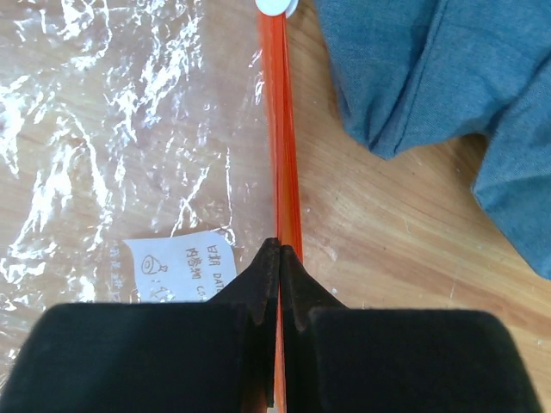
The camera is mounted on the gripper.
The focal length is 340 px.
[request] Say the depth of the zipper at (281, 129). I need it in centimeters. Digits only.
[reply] 14.1
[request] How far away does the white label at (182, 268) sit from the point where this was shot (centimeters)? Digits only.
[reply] 18.5
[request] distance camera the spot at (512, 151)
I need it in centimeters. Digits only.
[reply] 13.1
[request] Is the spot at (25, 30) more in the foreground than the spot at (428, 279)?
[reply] Yes
